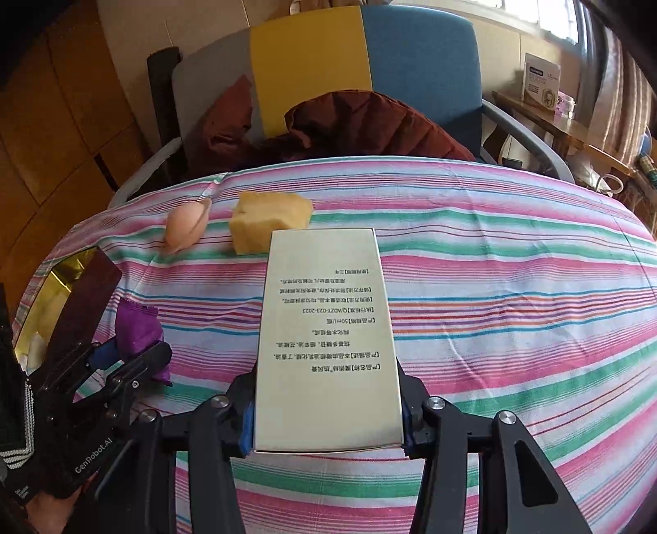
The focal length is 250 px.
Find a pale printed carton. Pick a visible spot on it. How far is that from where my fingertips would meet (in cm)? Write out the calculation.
Where the fingertips would meet: pixel (328, 356), depth ~ 12.9 cm
Pale printed carton: pixel (326, 336), depth ~ 9.0 cm
Ahead = object depth - fingertip depth = 9.0 - 12.9 = -3.9 cm
Right of the fingertips ~ -0.1 cm
Down from the fingertips ~ -1.8 cm
Total distance = sqrt(ahead**2 + right**2 + down**2) = sqrt((-3.9)**2 + (-0.1)**2 + (-1.8)**2) = 4.3 cm
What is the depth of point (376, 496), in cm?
10.2
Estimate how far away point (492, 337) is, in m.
0.15
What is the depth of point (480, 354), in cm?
14.4
